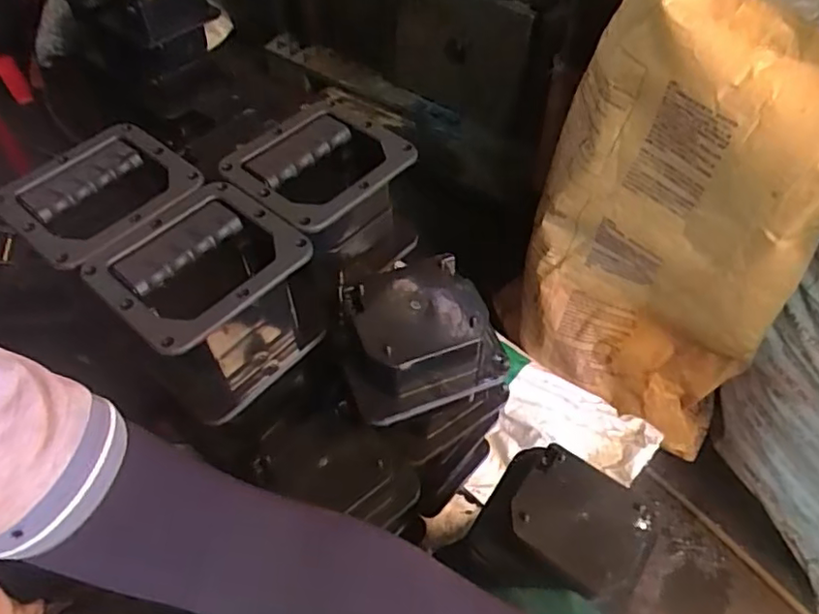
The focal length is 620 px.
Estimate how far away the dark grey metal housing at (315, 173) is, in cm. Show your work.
Endpoints: (269, 129), (415, 248)
Real size ≈ 19.3 cm
Size in pixels = √((415 − 269)² + (248 − 129)²) = 188 px
Distance from the camera = focal length × real size / size in pixels = 620 × 19.3 / 188 = 63.6 cm
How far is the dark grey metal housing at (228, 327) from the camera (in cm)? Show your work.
Endpoints: (161, 213), (282, 376)
Real size ≈ 18.7 cm
Size in pixels = √((282 − 161)² + (376 − 213)²) = 203 px
Distance from the camera = focal length × real size / size in pixels = 620 × 18.7 / 203 = 57.1 cm
